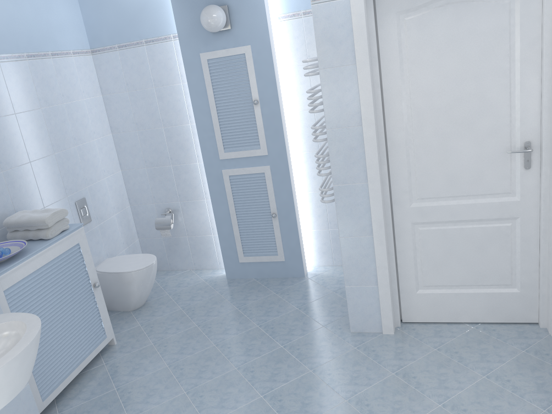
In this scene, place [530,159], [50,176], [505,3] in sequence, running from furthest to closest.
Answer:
1. [50,176]
2. [530,159]
3. [505,3]

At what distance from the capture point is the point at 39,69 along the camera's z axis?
3.49 meters

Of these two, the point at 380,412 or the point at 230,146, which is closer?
the point at 380,412

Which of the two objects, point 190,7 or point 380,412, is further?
point 190,7

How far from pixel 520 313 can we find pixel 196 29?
2.91 m

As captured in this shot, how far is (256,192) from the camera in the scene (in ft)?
12.8

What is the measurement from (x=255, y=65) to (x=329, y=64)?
1041 mm

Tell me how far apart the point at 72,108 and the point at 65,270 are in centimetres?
142

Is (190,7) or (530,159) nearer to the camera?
(530,159)

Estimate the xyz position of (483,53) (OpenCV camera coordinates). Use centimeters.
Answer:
(108, -80, 255)

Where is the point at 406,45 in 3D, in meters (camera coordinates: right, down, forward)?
(0.70, -0.87, 2.64)

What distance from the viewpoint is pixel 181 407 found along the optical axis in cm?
273

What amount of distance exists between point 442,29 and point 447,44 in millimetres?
77

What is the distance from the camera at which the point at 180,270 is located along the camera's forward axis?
15.0 feet

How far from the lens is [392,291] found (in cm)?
308

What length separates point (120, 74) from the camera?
407 centimetres

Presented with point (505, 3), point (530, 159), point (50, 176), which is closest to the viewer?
point (505, 3)

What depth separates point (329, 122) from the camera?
9.05 ft

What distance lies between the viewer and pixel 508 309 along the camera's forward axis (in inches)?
117

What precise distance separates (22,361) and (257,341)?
1607 mm

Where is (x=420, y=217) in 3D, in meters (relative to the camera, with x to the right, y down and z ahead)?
(0.86, 0.06, 2.92)

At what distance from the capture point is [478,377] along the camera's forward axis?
2590 mm

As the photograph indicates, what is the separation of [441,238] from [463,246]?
14cm
